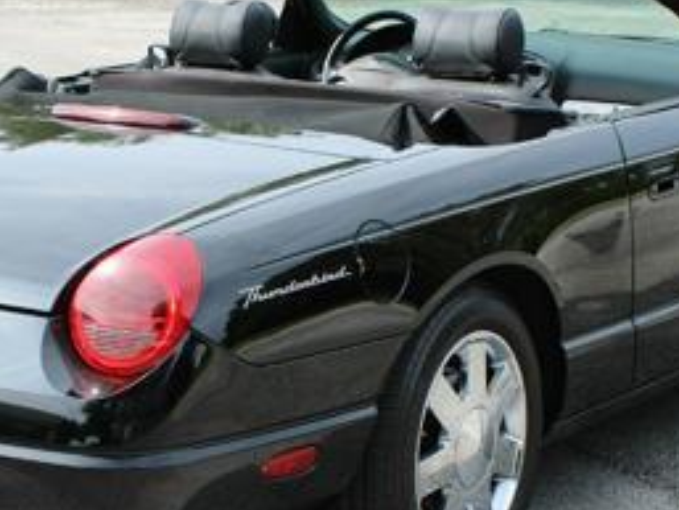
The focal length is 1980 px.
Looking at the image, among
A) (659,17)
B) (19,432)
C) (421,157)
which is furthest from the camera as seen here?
(659,17)

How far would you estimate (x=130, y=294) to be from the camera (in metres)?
3.79

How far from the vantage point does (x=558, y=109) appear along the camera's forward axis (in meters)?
4.92

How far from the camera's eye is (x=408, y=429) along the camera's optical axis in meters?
4.15

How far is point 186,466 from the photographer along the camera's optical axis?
375cm

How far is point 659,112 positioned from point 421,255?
1.24m

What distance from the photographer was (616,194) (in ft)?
16.0

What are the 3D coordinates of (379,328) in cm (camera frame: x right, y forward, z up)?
(8, 409, -15)

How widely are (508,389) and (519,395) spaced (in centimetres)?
5

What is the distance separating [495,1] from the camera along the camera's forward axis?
5457mm

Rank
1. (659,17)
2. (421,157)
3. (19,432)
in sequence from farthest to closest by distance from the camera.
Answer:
(659,17) → (421,157) → (19,432)

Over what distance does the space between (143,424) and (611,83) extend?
2.38 metres

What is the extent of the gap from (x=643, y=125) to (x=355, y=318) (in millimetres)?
1353

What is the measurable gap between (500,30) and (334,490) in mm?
1528

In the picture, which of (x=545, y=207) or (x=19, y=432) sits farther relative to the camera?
(x=545, y=207)

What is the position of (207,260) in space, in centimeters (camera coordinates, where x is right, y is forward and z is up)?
(-26, 384, -1)

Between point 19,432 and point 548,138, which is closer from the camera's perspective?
point 19,432

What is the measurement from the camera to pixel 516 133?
4.72 meters

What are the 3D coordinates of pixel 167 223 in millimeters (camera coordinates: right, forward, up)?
(-345, 3974, 64)

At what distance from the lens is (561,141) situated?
4.77 meters

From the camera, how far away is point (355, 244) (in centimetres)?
408

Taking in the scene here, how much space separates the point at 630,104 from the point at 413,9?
0.70 m
